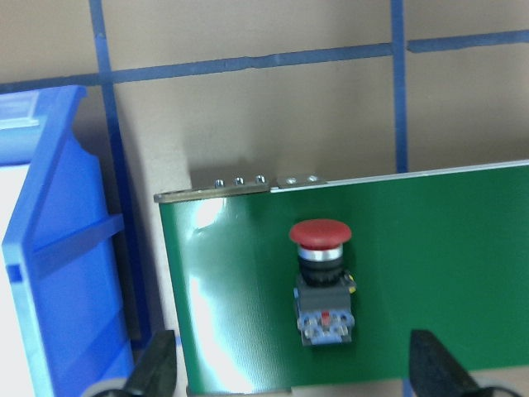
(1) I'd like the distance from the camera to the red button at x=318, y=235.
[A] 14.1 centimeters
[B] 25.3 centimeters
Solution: B
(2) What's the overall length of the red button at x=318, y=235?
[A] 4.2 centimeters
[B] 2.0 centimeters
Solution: A
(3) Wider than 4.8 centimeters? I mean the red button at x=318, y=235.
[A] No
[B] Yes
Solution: A
